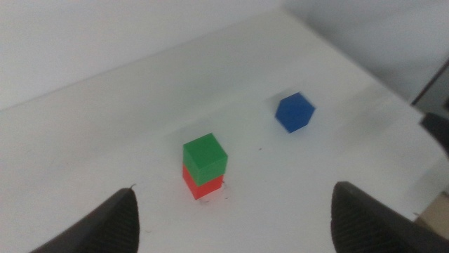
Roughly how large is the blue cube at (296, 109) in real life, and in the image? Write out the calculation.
Physical size ≈ 6.6 cm
Edge pixels: (281, 123), (307, 100)
Size in pixels = √((307 − 281)² + (123 − 100)²) = 35 px
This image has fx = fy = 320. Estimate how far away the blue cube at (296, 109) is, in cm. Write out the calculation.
Distance from the camera = focal length × physical size ÷ size in pixels = 320 × 6.6 ÷ 35 = 60.3 cm
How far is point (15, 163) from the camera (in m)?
0.548
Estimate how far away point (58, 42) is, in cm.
58.4
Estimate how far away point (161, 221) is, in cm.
50.3
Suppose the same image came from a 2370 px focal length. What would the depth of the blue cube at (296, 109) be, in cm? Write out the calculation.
Distance from the camera = focal length × physical size ÷ size in pixels = 2370 × 6.6 ÷ 35 = 446.9 cm
